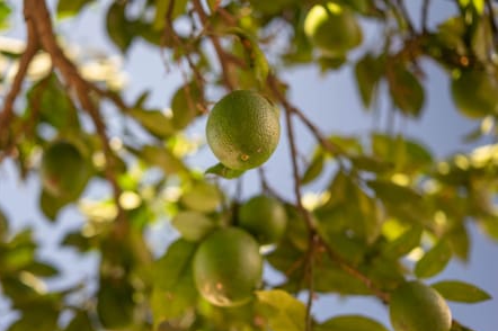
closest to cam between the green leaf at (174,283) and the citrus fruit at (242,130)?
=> The citrus fruit
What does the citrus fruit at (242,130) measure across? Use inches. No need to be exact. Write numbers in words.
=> Two inches
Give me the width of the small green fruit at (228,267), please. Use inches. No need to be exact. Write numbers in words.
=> Two inches
